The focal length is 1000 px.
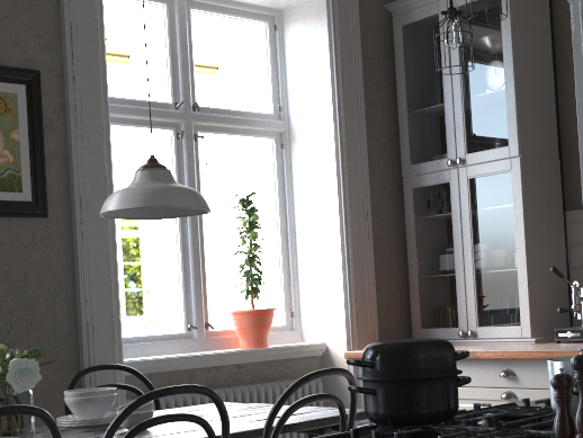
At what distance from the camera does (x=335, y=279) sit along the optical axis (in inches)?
209

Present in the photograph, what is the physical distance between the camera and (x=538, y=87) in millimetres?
5098

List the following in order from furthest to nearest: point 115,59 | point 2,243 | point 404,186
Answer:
point 115,59 → point 404,186 → point 2,243

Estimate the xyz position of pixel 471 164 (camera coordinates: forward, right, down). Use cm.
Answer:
(519, 93, -28)

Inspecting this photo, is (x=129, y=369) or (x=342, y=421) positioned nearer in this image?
(x=342, y=421)

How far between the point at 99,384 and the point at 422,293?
196cm

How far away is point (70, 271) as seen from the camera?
4.25m

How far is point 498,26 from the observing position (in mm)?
5075

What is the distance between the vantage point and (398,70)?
5.58m

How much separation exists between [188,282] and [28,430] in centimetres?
227

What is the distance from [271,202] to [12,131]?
607 cm

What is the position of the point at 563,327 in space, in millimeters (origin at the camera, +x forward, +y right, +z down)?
(5033, 1389, 552)

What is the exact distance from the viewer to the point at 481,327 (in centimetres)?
511

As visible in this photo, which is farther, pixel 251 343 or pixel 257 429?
pixel 251 343

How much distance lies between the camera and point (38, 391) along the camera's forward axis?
4100 mm

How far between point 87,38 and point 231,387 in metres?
1.79

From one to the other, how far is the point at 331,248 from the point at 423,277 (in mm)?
543

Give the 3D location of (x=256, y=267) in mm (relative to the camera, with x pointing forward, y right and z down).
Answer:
(5263, -187, 257)

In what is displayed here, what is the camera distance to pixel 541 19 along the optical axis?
5.17 meters

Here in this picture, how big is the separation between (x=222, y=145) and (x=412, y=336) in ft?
15.6

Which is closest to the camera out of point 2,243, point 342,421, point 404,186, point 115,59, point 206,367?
point 342,421

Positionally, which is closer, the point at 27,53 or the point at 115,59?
the point at 27,53

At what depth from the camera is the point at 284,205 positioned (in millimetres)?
5573
